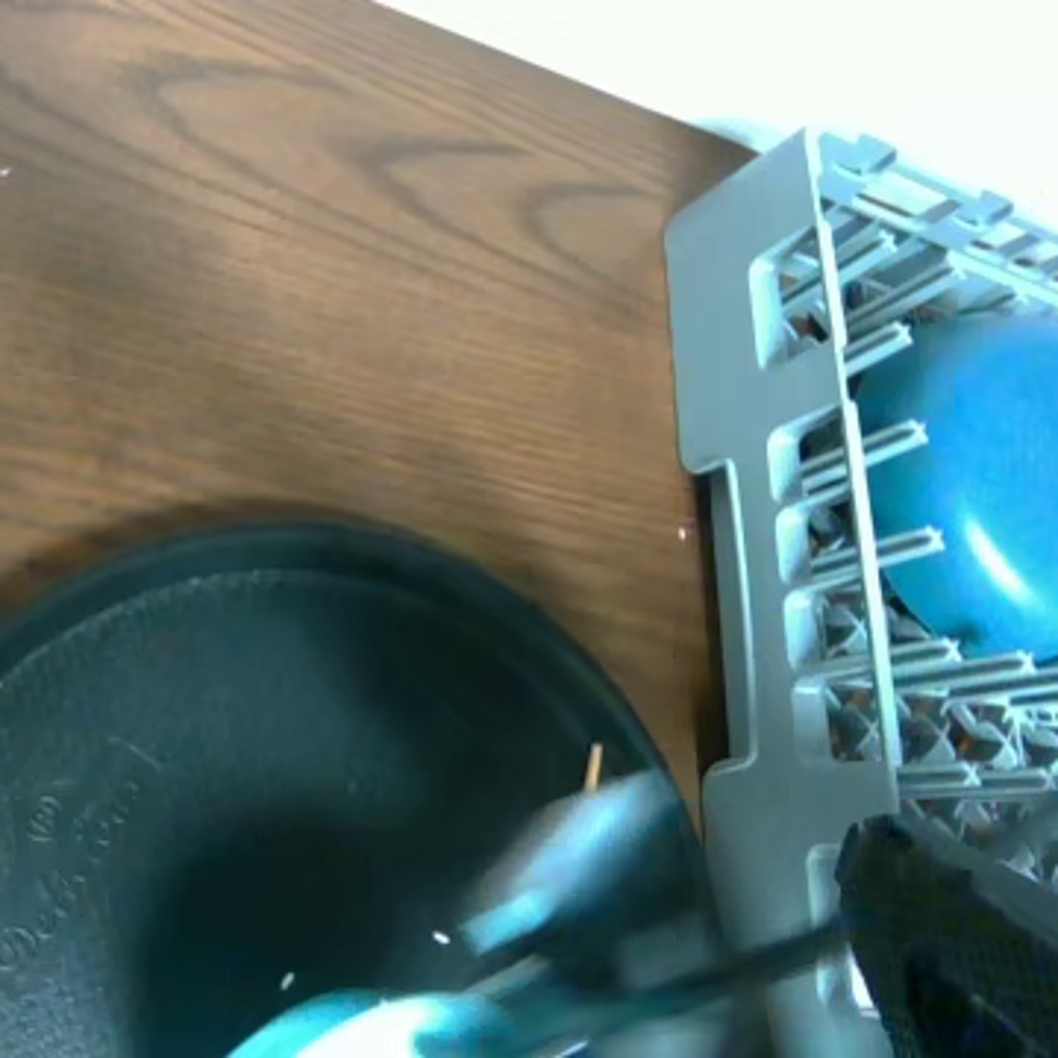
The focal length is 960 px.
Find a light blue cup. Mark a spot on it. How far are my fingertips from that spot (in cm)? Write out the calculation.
Where the fingertips would meet: pixel (388, 868), depth ≈ 9.5 cm
Light blue cup: pixel (1041, 480), depth ≈ 46.3 cm
Forward = object depth − fingertip depth = 46.3 − 9.5 = 36.8 cm
Right of the fingertips ≈ 31.6 cm
Down from the fingertips ≈ -5.8 cm
Distance = √(forward² + right² + down²) = √(36.8² + 31.6² + (-5.8)²) = 48.9 cm
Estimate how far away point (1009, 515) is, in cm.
45.2
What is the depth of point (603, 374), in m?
0.50
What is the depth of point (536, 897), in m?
0.21
